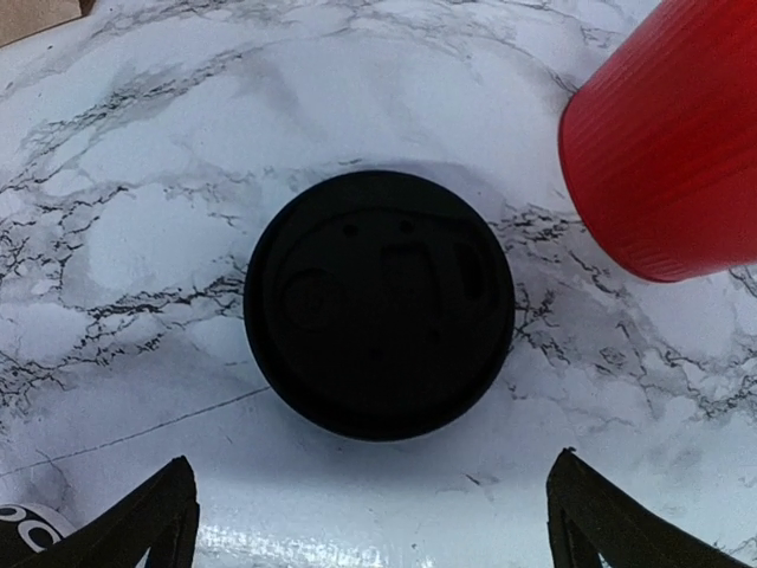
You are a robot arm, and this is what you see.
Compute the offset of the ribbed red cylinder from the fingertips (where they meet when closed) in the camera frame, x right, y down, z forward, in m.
[0.090, -0.098, 0.004]
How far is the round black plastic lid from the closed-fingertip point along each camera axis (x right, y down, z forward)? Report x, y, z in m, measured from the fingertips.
[0.002, -0.041, 0.021]
